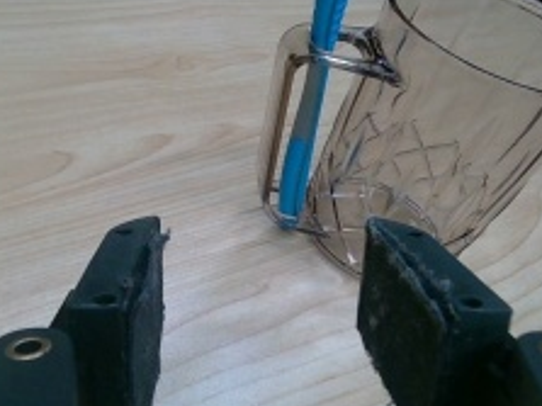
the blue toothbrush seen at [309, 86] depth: 18.3 centimetres.
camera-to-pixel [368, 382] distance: 19.5 centimetres.
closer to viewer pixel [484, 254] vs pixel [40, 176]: Pixel [40, 176].
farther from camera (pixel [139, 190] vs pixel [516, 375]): Pixel [139, 190].
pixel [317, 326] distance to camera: 20.5 centimetres.
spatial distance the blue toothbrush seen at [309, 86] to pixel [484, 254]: 13.4 centimetres.
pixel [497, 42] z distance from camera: 22.4 centimetres.
